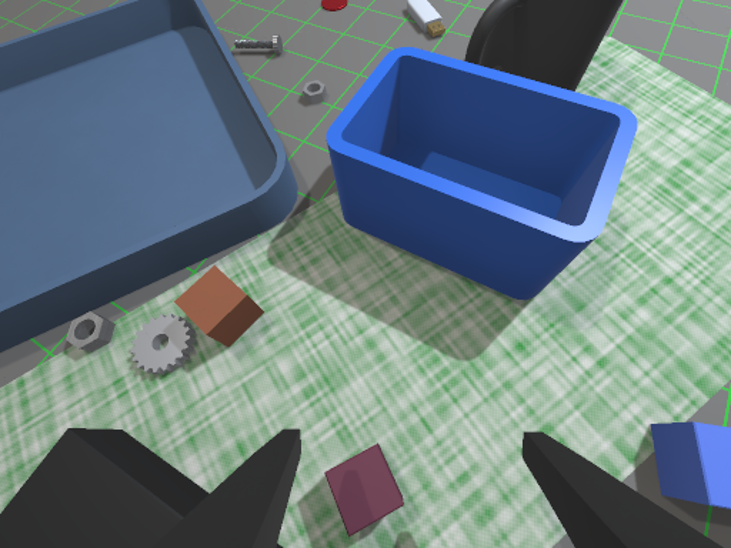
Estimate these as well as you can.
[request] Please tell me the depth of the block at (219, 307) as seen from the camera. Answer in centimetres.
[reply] 18.4 centimeters.
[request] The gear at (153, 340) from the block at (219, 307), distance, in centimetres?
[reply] 5.2 centimeters.
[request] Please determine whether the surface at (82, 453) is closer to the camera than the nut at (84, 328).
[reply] Yes.
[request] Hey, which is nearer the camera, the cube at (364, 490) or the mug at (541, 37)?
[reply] The cube.
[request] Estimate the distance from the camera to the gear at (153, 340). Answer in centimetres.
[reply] 20.1 centimeters.
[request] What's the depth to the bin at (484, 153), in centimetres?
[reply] 22.9 centimeters.
